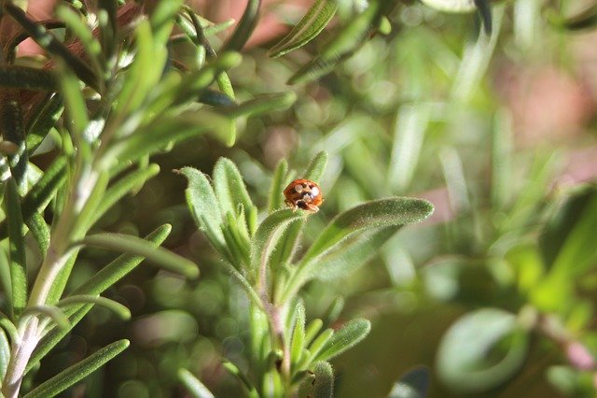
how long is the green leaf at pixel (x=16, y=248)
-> 0.015 metres.
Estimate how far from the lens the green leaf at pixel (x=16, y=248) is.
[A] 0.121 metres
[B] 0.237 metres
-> A
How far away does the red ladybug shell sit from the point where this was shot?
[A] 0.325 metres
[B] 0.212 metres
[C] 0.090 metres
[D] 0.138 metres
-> D
